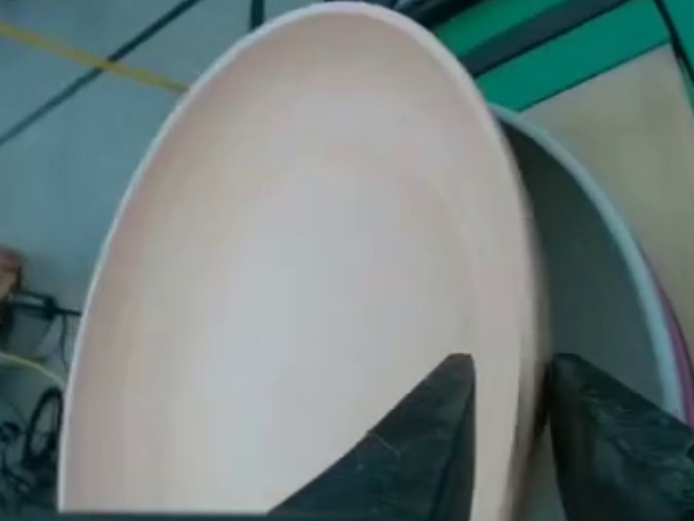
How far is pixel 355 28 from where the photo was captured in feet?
0.522

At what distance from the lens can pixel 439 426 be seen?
7.6 cm

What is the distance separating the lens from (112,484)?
0.664 ft

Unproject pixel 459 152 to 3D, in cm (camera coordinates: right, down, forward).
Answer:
(2.4, -2.3, 13.7)

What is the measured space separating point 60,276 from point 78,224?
0.203m

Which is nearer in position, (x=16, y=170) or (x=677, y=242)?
(x=677, y=242)

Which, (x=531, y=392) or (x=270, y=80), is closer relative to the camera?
(x=531, y=392)

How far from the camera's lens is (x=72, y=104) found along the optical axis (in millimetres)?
2960

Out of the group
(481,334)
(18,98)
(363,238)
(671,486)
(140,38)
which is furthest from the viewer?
(18,98)

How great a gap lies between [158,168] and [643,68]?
144mm

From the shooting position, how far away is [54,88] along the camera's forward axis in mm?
3133

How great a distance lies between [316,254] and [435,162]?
0.169ft

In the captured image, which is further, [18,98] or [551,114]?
[18,98]

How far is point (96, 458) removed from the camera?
0.672ft

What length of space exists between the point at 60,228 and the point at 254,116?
8.964 feet

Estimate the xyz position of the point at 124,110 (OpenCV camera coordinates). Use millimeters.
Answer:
(-820, -563, 2630)

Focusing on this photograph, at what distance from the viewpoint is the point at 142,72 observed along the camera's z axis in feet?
8.585

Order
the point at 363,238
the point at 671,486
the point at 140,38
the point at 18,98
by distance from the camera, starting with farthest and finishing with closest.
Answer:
the point at 18,98
the point at 140,38
the point at 363,238
the point at 671,486

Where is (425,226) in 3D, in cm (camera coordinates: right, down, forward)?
(1.9, -0.8, 15.5)

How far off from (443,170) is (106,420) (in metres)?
0.132

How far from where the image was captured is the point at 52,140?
2.991m

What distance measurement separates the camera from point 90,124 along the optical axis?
9.157 ft

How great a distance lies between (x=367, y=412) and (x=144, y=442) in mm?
81
